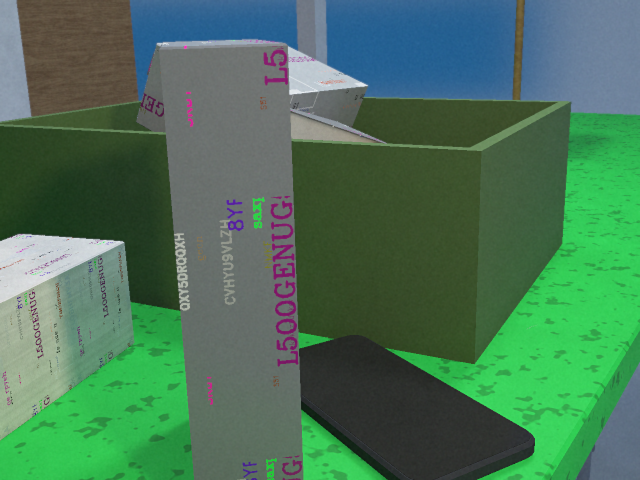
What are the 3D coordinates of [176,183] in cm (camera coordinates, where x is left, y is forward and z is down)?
(4.7, 25.0, -1.9)

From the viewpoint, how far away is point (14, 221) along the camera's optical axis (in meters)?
0.570

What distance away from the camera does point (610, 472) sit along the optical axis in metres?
1.952

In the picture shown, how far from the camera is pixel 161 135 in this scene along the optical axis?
484 mm

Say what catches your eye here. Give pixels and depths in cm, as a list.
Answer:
- box (235,254): 26.0 cm

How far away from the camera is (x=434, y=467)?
0.312 meters

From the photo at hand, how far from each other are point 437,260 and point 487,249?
3.0 centimetres

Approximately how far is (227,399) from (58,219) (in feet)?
1.060

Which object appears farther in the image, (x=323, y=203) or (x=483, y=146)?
(x=323, y=203)

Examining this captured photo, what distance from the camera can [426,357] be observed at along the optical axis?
0.434 meters

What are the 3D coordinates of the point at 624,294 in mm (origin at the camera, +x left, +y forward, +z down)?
(-210, 524, 38)

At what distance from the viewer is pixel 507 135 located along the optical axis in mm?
441

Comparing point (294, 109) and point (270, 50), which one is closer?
point (270, 50)

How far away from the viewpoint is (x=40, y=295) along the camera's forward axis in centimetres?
37.7

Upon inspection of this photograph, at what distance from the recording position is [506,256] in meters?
0.465

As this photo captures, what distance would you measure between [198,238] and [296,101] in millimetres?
314

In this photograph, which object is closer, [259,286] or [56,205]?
[259,286]

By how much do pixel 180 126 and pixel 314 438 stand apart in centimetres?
17.3
